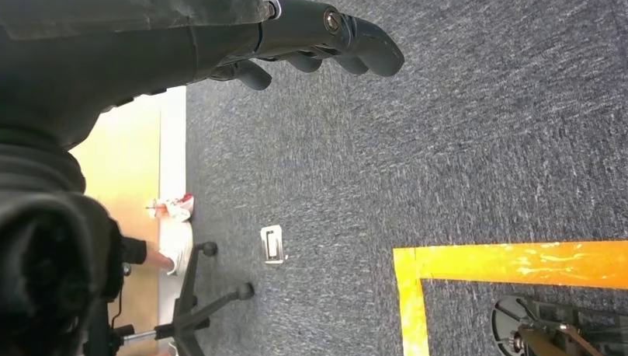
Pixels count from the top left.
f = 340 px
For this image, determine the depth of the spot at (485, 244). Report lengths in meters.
0.557m.

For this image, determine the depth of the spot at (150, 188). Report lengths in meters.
1.885m.

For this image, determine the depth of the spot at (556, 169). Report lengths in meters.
0.482m.

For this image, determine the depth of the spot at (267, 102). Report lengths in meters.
1.188m.

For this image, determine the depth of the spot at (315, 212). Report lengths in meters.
0.951m.

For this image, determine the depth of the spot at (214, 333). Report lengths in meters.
1.506m.

